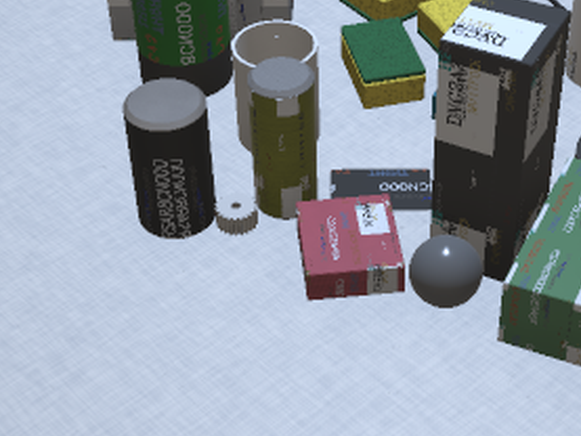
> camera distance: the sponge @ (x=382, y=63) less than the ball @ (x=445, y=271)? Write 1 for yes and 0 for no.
0
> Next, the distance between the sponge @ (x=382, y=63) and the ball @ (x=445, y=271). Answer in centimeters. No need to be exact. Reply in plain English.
29 cm or so.
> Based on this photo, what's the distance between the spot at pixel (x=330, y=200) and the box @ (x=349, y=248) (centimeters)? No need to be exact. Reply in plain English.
Approximately 6 cm.
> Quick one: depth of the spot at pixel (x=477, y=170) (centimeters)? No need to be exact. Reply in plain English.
Approximately 103 cm.
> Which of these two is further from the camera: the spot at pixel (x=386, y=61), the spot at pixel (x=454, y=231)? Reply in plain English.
That would be the spot at pixel (x=386, y=61).
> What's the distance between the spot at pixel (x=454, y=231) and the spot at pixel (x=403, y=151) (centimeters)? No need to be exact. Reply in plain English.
I'd say 15 cm.
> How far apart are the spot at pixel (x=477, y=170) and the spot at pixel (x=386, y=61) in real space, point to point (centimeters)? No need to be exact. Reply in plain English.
That's roughly 26 cm.
